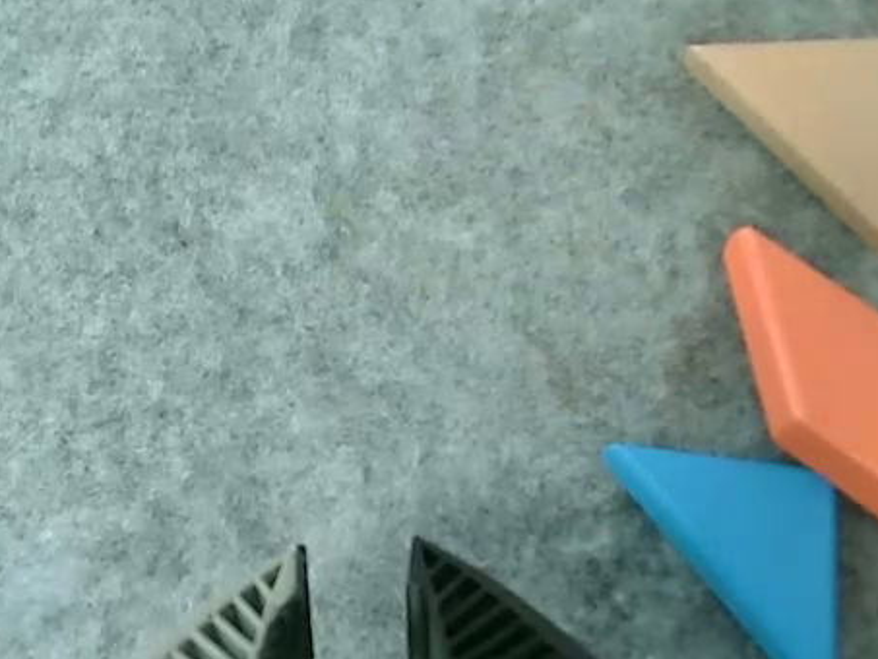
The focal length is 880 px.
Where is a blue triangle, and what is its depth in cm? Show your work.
Pixel: (754, 537)
Edge pixels: (711, 582), (828, 483)
Apparent span = sqrt((828 - 711)^2 + (582 - 483)^2) = 153 px
True span: about 2.1 cm
Distance = focal length * true span / apparent span = 880 * 2.1 / 153 = 12.1 cm
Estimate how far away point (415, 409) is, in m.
0.134
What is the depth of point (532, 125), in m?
0.139
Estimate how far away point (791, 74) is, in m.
0.134
